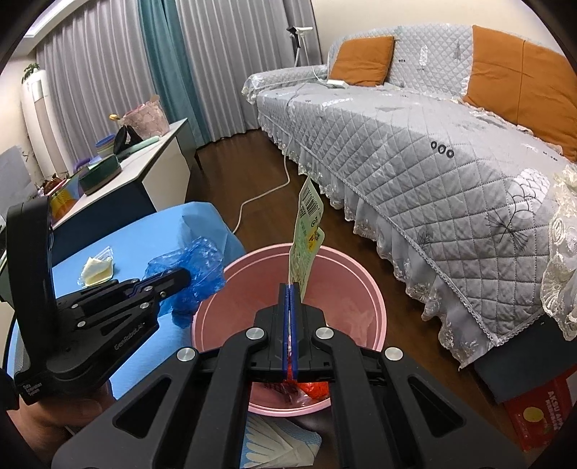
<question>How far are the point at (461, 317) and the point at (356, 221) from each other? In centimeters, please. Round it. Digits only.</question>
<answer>40</answer>
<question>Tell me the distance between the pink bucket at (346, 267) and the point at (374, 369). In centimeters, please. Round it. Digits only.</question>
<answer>25</answer>
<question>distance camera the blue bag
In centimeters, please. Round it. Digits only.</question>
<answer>18</answer>
